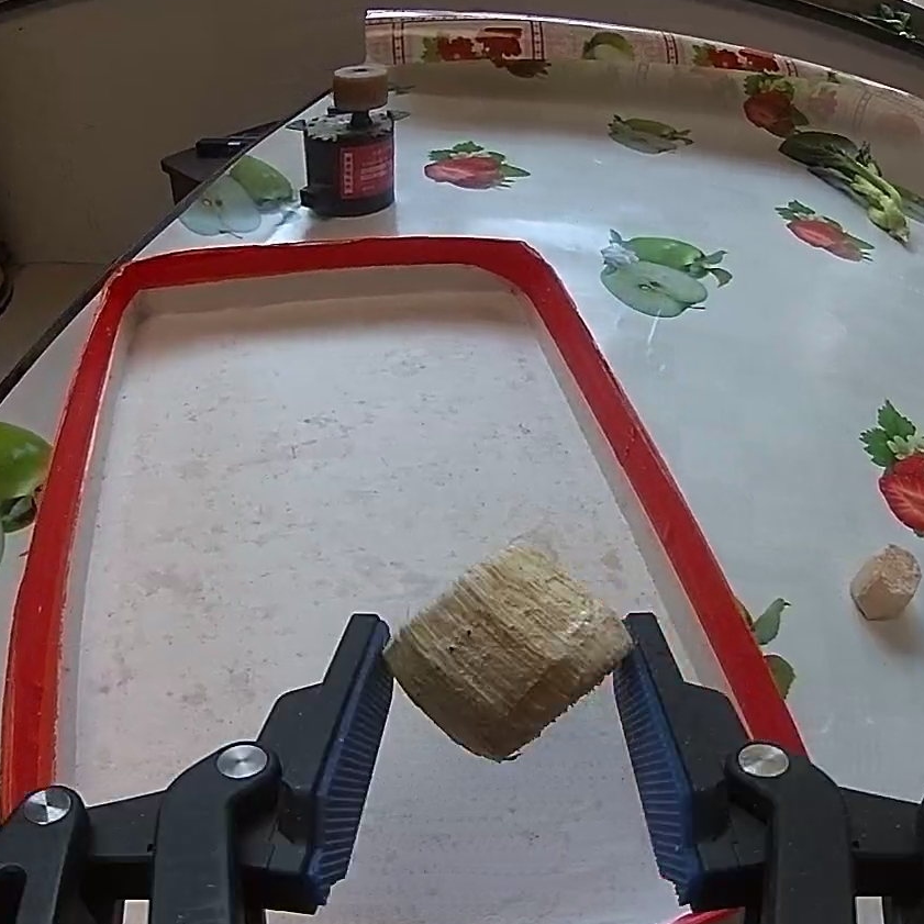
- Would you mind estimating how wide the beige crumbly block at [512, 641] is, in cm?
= 3
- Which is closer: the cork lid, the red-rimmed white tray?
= red-rimmed white tray
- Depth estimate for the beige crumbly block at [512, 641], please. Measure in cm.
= 10
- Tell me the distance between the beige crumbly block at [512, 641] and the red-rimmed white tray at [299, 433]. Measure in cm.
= 18
